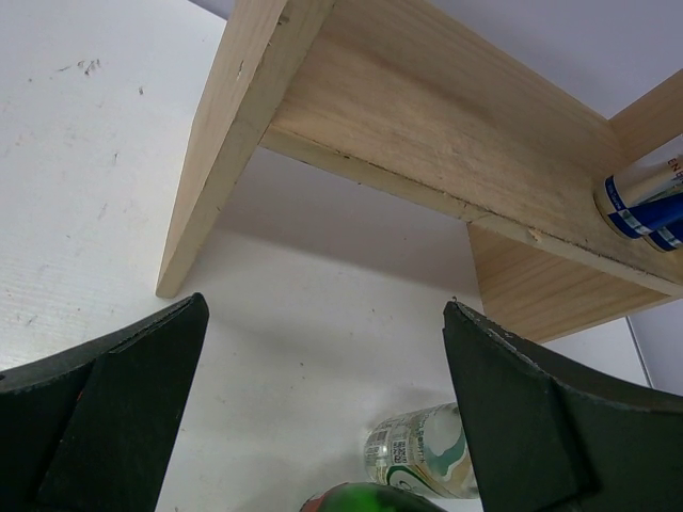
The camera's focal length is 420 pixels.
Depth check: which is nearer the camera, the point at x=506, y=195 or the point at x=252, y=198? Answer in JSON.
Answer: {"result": "point at x=506, y=195"}
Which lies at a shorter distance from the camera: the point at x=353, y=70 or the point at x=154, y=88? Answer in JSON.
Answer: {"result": "point at x=353, y=70"}
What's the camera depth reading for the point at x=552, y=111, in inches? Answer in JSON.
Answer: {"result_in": 14.3}
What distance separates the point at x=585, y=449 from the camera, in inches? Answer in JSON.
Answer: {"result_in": 2.5}
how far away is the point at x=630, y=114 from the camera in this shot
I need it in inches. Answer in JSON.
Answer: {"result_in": 16.3}
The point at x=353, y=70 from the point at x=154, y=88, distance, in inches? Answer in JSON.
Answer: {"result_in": 11.2}
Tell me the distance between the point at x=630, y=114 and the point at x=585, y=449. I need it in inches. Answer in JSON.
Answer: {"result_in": 18.4}
